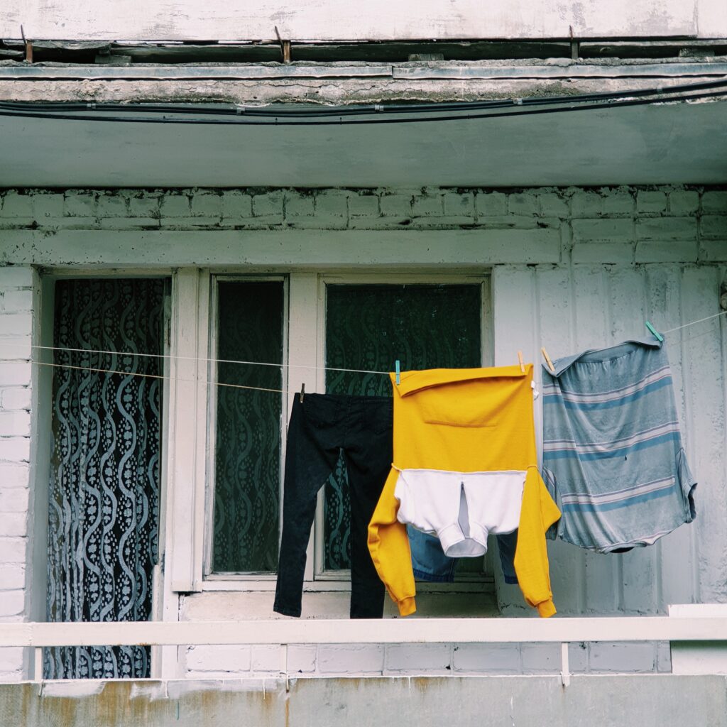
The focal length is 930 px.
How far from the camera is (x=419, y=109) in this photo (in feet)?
12.7

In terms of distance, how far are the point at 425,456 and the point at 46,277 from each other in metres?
2.26

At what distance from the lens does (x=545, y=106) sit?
3.85 meters

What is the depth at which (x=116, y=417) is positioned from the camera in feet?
16.4

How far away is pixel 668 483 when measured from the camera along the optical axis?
4109 millimetres

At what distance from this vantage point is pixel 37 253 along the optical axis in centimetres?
475

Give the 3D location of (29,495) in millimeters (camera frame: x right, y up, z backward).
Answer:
(-1658, -657, -4613)

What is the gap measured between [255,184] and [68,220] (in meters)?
0.98

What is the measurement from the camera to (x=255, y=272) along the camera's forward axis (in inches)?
194

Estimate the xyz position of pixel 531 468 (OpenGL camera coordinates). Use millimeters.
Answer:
(740, -465, -4098)

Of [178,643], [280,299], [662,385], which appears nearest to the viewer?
[178,643]

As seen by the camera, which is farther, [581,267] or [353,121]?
[581,267]

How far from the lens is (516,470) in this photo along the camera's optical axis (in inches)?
163

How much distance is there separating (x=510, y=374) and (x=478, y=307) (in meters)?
0.83

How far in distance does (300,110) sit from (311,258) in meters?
1.00

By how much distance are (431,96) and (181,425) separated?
2079 millimetres

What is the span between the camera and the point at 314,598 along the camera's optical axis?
4.67 m

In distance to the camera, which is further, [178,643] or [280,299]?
[280,299]

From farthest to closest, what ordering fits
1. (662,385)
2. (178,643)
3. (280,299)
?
(280,299), (662,385), (178,643)

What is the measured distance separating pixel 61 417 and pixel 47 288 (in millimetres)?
693

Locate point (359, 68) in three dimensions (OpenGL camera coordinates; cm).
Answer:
(-2, 125, -393)

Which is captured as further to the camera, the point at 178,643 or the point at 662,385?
the point at 662,385

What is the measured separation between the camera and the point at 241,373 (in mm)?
4895
